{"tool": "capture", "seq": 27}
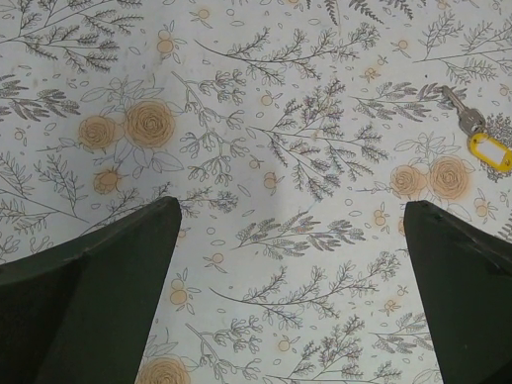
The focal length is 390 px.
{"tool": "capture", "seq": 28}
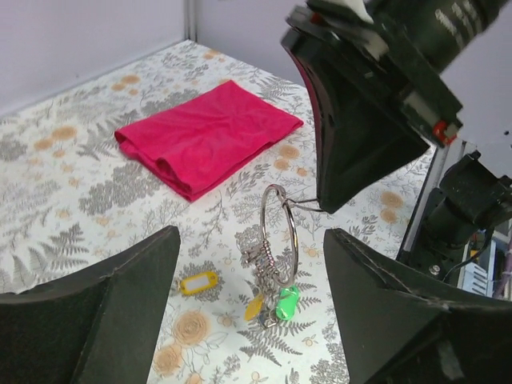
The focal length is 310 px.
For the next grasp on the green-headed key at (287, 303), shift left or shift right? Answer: right
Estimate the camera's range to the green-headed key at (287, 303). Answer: 389 millimeters
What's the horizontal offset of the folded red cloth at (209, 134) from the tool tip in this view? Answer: 83 millimeters left
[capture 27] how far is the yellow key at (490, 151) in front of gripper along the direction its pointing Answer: 147 millimeters
